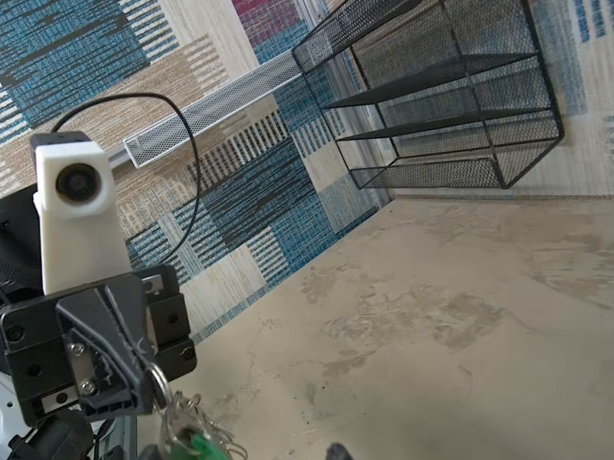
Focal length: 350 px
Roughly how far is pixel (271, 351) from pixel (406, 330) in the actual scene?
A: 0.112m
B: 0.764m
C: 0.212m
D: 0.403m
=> C: 0.212m
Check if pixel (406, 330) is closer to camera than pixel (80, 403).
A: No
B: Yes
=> A: No
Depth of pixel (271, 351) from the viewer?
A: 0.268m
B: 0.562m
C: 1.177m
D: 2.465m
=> B: 0.562m
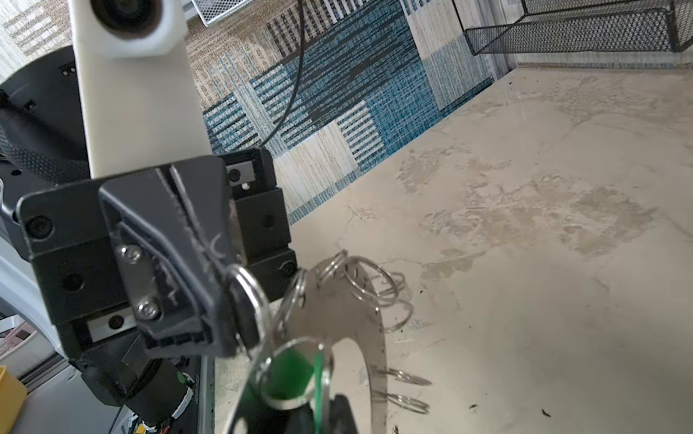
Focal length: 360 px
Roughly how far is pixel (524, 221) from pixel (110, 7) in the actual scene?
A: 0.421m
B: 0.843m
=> A: 0.421m
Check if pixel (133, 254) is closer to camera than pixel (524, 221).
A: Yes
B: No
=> A: Yes
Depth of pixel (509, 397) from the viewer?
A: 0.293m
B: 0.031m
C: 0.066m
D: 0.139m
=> A: 0.293m
